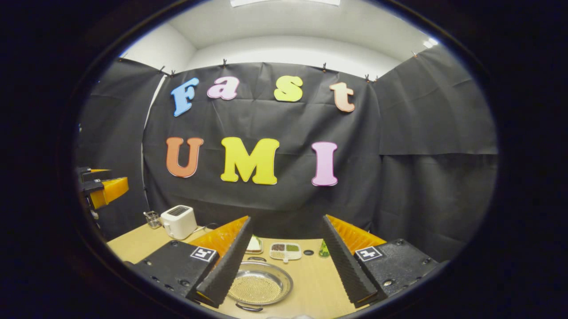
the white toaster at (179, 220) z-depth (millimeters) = 509
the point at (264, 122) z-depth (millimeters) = 872
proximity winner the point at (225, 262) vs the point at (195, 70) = point at (225, 262)
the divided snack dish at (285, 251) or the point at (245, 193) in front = divided snack dish at (285, 251)
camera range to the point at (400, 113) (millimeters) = 681
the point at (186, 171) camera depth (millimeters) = 740
